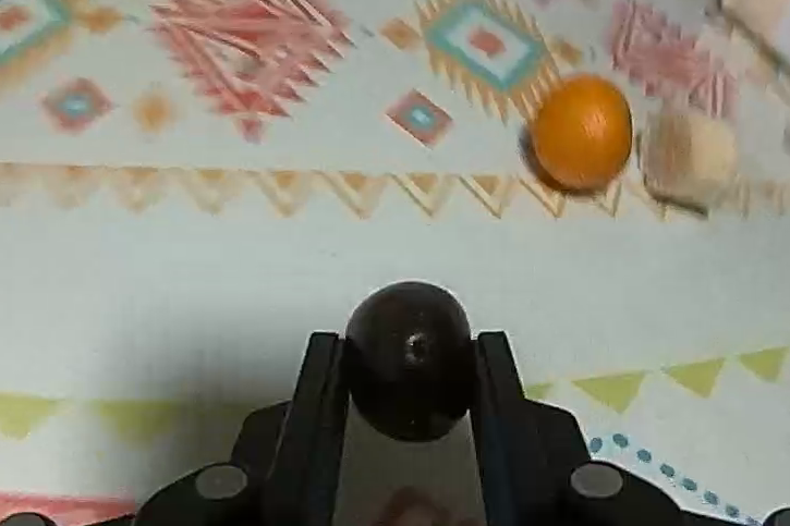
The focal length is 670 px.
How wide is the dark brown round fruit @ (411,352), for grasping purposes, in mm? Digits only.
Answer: 22
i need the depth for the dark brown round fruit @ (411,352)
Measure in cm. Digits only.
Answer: 11.1
